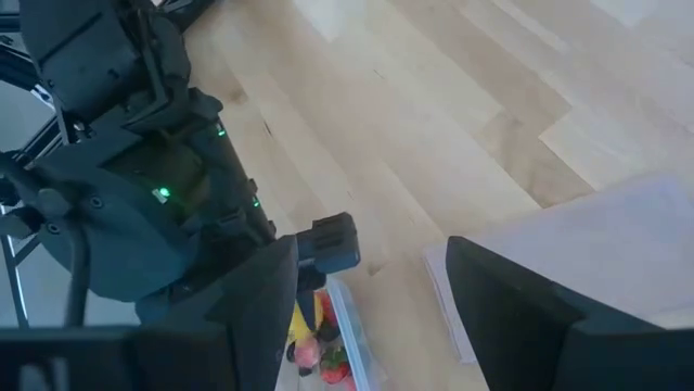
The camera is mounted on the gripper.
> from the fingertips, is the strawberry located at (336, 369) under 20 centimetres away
no
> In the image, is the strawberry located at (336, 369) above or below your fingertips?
below
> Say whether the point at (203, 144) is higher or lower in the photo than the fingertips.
higher
